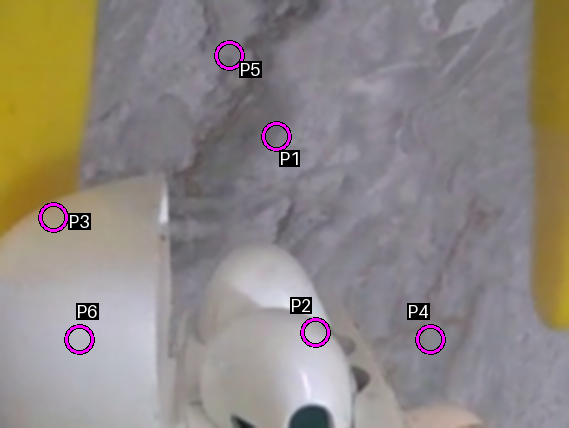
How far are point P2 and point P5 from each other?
39.4cm
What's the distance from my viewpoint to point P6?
6.6cm
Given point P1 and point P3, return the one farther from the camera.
point P1
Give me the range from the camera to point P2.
7.0cm
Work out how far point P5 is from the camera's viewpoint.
45.2cm
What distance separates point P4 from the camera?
30.5cm
